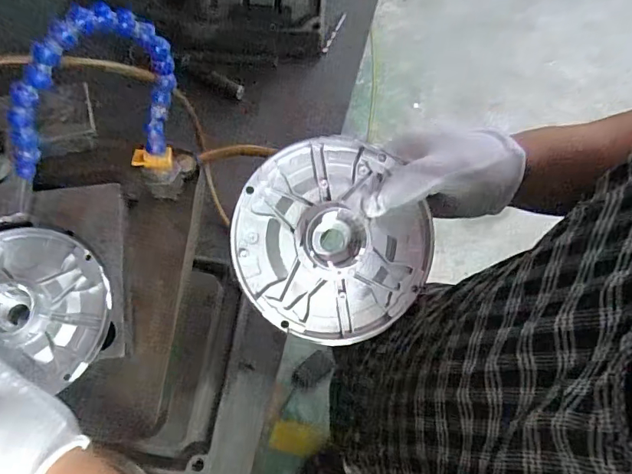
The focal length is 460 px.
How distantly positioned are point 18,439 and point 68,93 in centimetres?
30.2

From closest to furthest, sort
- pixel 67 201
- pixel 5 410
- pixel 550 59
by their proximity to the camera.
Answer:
pixel 5 410 < pixel 67 201 < pixel 550 59

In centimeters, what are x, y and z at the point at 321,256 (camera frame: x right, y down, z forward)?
(0.3, 1.4, 32.2)

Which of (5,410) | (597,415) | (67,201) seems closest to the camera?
(597,415)

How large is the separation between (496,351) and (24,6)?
3.546ft

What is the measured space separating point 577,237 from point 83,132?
15.36 inches

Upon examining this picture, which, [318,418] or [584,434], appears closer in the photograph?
[584,434]

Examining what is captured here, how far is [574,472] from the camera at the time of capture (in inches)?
7.96

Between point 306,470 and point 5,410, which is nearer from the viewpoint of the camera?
point 5,410

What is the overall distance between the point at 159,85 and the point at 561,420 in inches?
12.86

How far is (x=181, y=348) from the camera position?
1.985ft

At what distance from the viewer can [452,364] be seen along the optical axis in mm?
322

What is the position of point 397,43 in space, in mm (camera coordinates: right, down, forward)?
(295, -708, 1812)

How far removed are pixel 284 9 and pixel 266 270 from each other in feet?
2.249

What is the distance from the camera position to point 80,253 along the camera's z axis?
0.360 m

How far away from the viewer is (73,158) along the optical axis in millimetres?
422

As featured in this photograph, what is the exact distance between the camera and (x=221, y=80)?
2.899 ft

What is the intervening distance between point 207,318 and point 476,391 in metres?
0.423

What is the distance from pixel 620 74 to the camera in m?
1.852

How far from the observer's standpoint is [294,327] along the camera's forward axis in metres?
0.313

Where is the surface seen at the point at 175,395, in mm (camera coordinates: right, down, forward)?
(-186, 209, 584)

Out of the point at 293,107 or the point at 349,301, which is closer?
the point at 349,301

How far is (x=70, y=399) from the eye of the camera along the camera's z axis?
325 mm
